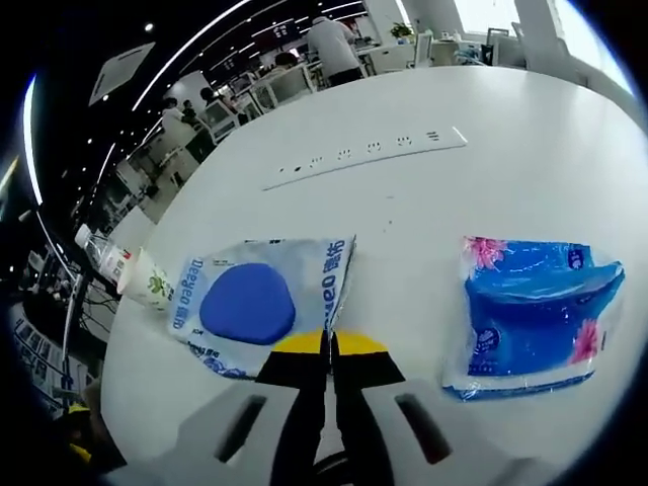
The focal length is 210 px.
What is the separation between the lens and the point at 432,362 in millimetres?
101

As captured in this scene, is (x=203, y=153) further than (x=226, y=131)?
Yes

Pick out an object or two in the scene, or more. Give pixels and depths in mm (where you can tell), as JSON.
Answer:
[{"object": "tissue pack", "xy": [532, 314]}, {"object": "wipes pack", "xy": [258, 299], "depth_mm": 164}]

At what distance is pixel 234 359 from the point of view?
0.467ft

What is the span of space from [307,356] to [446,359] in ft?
0.271

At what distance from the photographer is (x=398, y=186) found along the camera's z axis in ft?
0.658

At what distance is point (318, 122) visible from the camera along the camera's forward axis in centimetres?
41.2

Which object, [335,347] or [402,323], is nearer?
[335,347]

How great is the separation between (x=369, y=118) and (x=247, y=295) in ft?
1.109

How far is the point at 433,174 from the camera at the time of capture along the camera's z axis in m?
0.192

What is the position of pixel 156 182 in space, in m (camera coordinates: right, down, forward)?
(-4.231, -1.404, 3.899)

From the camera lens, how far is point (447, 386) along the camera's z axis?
8.6cm

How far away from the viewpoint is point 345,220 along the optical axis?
0.200 meters

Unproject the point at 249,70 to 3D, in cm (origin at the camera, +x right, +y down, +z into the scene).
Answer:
(-116.9, -253.1, 229.7)

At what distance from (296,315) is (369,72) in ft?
9.537

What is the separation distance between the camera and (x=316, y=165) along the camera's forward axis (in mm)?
287

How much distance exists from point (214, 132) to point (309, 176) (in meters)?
2.787

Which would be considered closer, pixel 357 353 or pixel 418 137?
pixel 357 353
